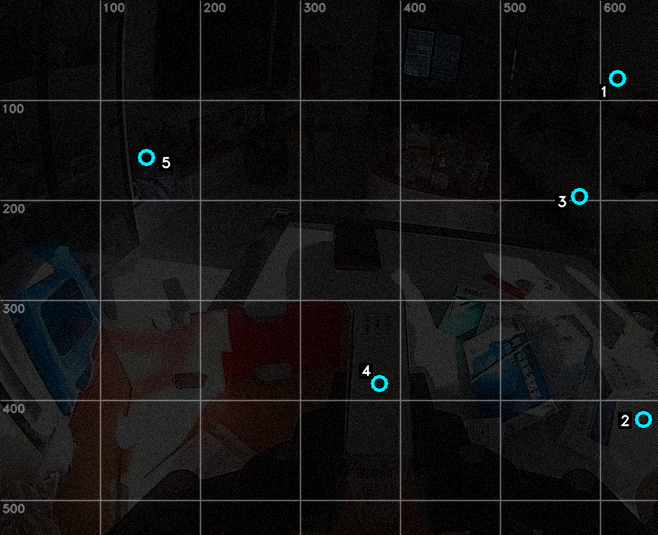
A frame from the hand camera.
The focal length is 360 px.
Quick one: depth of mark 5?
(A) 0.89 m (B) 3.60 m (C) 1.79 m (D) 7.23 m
C
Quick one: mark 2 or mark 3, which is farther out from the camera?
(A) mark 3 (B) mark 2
A
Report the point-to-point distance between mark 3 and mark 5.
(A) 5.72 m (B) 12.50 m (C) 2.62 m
C
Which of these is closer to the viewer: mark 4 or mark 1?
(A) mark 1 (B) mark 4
B
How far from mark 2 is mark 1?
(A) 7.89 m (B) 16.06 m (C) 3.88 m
C
